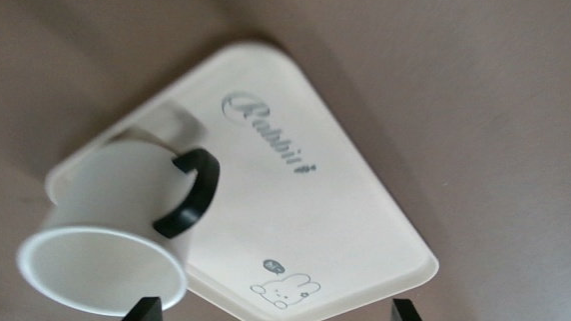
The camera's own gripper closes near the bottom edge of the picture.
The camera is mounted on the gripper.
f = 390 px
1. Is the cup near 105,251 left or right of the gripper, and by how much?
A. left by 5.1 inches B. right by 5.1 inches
A. left by 5.1 inches
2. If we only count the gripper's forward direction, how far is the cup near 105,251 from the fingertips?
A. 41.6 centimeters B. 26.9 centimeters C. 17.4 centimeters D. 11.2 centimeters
D. 11.2 centimeters
